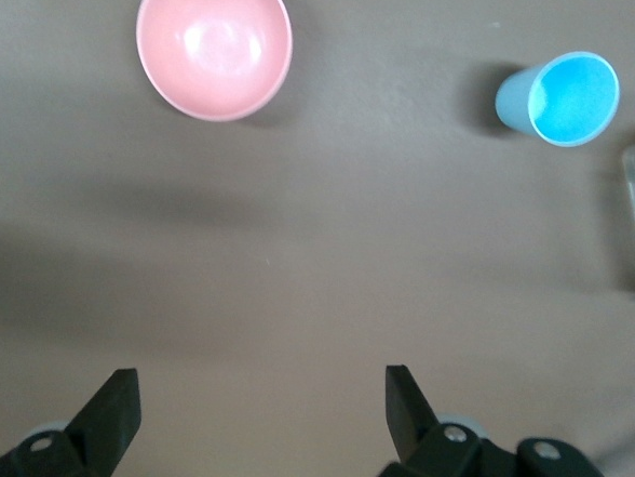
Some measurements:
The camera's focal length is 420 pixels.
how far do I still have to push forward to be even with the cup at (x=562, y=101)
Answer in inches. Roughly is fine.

Approx. 10 inches.

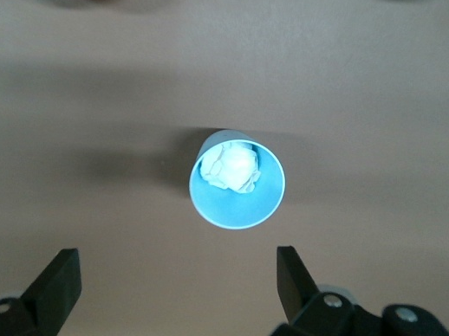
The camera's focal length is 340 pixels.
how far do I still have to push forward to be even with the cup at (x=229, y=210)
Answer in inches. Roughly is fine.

Approx. 5 inches.

